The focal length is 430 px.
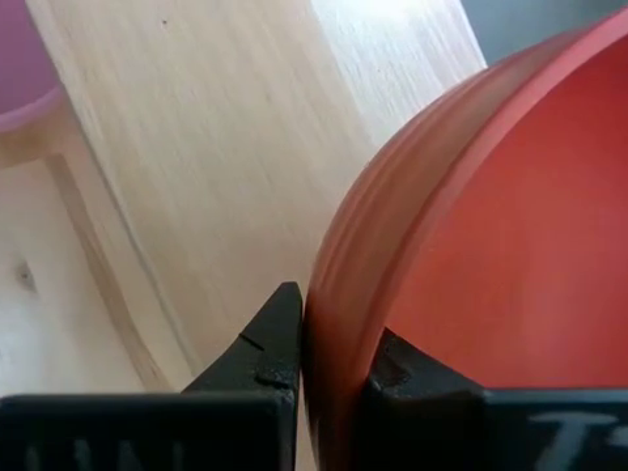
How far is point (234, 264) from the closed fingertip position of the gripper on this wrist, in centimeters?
5.4

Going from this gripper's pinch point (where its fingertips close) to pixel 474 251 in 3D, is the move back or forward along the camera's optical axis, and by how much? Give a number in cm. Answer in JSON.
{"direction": "forward", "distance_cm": 2.5}

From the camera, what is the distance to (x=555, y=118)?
4.70 inches

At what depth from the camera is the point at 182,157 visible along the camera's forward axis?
0.494ft

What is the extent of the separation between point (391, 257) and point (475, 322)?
8.8 cm

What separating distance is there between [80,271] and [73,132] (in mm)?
91

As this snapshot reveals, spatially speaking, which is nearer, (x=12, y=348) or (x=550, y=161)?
(x=550, y=161)

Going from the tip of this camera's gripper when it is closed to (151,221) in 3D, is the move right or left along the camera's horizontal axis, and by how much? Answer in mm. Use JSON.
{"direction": "left", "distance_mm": 56}

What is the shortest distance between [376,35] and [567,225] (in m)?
0.115

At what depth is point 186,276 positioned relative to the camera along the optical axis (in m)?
0.147

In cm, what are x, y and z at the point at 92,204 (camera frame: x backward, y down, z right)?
(-26.5, -2.0, -14.5)

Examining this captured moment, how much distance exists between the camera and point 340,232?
95mm

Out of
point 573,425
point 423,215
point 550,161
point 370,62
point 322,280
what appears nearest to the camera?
point 573,425

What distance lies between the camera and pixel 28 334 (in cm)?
24.1

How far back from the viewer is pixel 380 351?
0.235 ft

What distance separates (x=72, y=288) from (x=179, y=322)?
15.2 centimetres

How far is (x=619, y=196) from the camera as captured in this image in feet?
0.458

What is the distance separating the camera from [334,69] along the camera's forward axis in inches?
7.24

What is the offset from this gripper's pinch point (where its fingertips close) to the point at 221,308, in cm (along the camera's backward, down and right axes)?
(-4.2, 0.8, -3.3)

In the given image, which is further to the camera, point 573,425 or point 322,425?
point 322,425

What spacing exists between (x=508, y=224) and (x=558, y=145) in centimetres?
2.6

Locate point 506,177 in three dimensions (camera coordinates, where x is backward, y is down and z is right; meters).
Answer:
(-0.127, -0.017, 0.055)

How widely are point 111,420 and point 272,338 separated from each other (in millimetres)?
43

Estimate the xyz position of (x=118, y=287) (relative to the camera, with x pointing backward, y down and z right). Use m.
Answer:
(-0.268, 0.034, -0.128)

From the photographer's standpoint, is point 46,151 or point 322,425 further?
point 46,151

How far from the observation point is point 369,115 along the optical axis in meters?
0.189

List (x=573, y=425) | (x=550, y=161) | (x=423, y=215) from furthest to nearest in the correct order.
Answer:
(x=550, y=161) → (x=423, y=215) → (x=573, y=425)
